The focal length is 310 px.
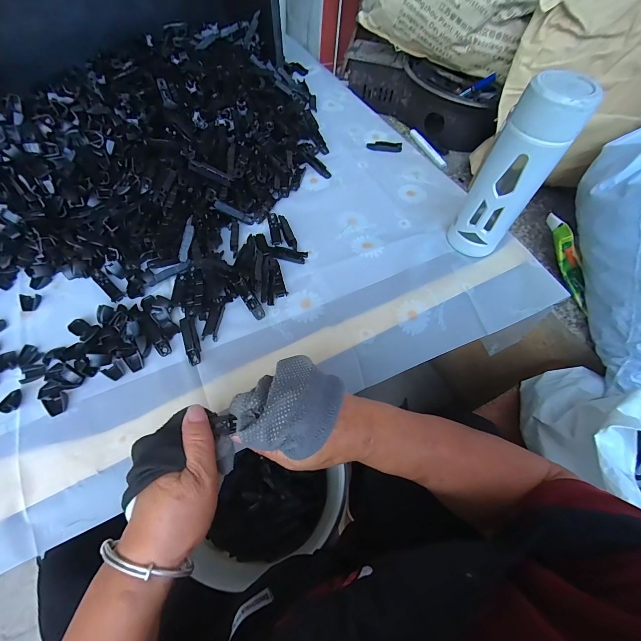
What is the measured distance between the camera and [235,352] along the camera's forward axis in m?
0.377

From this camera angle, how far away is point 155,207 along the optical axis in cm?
44.0

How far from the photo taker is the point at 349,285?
42.3 cm

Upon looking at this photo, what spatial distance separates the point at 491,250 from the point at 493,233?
1.58 inches

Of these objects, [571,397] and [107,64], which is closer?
[571,397]

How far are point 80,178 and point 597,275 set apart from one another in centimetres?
79.8

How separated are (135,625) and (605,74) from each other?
972 millimetres

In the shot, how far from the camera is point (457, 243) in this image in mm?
462

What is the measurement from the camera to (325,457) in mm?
254

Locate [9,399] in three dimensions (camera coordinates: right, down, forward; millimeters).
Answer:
(-333, 84, 334)

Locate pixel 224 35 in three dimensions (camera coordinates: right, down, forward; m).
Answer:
(-0.189, -0.559, 0.613)

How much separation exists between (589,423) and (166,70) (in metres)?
0.869

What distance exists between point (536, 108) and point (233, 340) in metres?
0.401

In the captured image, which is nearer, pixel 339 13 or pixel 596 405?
pixel 596 405

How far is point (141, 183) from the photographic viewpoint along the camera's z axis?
46.0 centimetres

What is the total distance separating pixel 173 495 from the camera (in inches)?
8.43

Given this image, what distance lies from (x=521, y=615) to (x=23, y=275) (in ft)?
1.998

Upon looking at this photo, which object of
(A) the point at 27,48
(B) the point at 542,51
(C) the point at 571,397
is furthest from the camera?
(A) the point at 27,48

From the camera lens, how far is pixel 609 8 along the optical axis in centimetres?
50.9

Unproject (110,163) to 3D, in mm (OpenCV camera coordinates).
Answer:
(-310, -231, 460)

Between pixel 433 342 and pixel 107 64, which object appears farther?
pixel 107 64

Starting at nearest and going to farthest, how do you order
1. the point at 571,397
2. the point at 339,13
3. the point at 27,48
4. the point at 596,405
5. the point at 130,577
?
the point at 130,577, the point at 596,405, the point at 571,397, the point at 27,48, the point at 339,13

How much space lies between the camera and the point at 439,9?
56.3 centimetres
